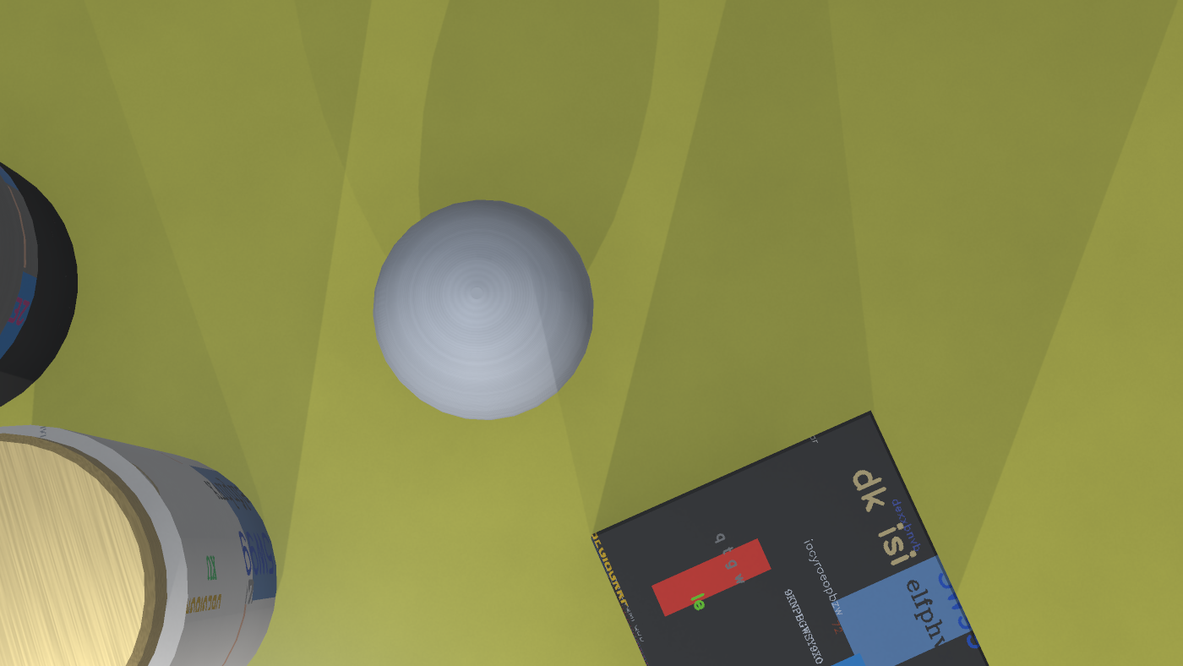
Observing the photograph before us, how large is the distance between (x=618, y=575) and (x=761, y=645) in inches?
1.37

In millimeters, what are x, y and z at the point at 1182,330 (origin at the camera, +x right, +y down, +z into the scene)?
(191, -1, 544)

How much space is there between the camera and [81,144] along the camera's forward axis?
1.809 feet

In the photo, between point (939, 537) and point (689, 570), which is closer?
point (689, 570)

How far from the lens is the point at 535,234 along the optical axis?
49.2cm

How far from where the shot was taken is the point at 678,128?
55.2cm

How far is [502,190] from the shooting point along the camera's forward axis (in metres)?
0.550

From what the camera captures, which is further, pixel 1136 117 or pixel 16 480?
pixel 1136 117

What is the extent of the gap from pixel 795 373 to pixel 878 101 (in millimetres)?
94

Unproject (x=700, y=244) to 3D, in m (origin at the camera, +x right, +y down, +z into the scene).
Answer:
(0.036, -0.029, 0.547)

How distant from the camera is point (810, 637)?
0.371 meters

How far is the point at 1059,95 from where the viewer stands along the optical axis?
55.4cm

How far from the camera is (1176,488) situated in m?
0.537

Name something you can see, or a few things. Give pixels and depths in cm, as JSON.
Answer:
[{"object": "ball", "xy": [483, 309], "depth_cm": 47.8}]

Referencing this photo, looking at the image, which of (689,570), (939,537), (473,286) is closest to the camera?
(689,570)

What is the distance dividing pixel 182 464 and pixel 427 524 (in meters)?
0.086

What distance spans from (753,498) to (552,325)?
12.6cm

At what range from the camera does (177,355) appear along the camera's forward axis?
0.543 meters
